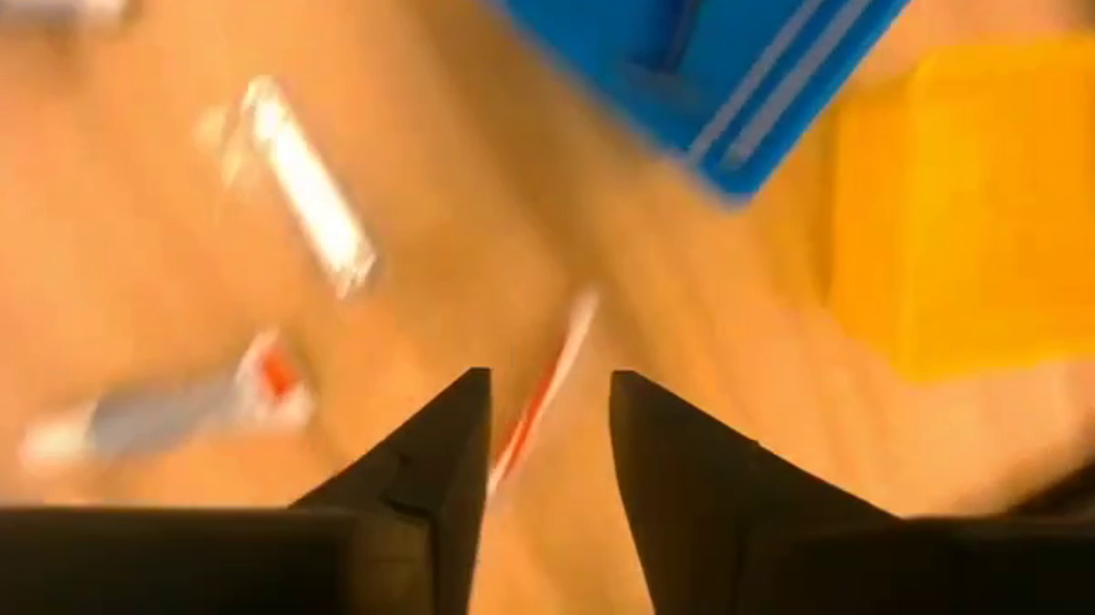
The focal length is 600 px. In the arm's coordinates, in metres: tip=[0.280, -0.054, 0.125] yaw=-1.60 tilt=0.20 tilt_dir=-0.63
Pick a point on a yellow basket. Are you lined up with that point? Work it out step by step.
Yellow basket: pixel (962, 225)
Going straight down, the gripper lands at: (497, 269)
Error right in the picture: about 0.203 m
Error up in the picture: about 0.017 m
Picture right, in the arm's axes = (cos(yaw), sin(yaw)) = (cos(-1.60), sin(-1.60)) = (-0.029, -1.000)
Picture up, in the arm's axes = (-sin(yaw), cos(yaw)) = (1.000, -0.029)
Move = error right * picture right + error up * picture up = 0.203 * (-0.029, -1.000) + 0.017 * (1.000, -0.029) = (0.011, -0.203) m
Goal = tip + move = (0.280, -0.054) + (0.011, -0.203) = (0.291, -0.257) m
Length of the move = sqrt(0.011^2 + (-0.203)^2) = 0.203 m
Lined up (within 0.02 m)? 0.203 >= 0.02, so no
